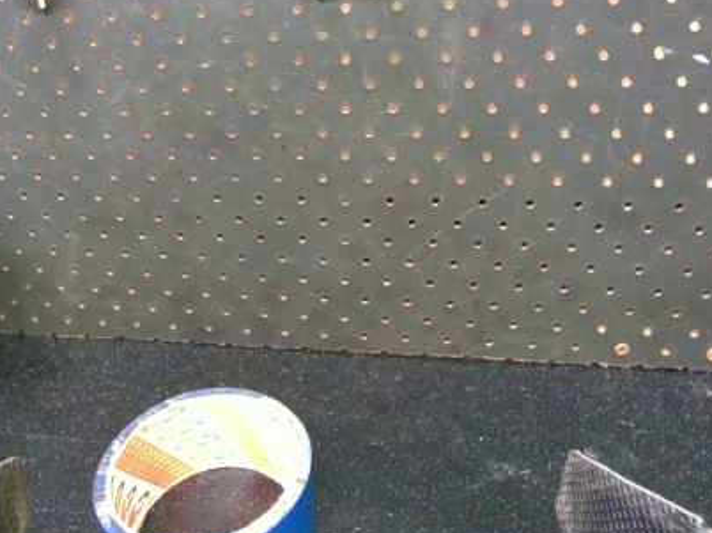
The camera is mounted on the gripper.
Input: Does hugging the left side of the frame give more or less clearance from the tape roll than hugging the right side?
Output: less
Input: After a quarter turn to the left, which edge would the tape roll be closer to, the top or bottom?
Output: bottom
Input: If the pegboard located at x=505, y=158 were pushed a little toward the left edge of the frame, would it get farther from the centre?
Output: no
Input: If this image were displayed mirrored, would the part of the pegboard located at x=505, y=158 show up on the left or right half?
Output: left
